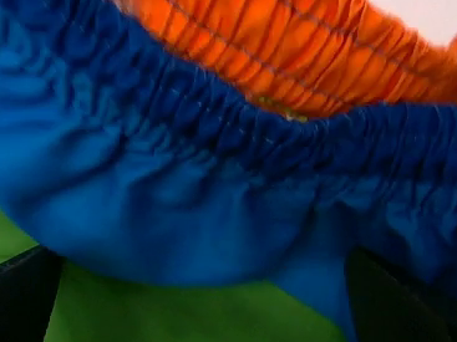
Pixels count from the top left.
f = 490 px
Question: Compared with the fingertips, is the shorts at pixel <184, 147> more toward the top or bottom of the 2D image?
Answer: Top.

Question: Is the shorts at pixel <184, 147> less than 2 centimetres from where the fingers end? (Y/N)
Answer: N.

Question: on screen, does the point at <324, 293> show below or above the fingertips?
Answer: Below.

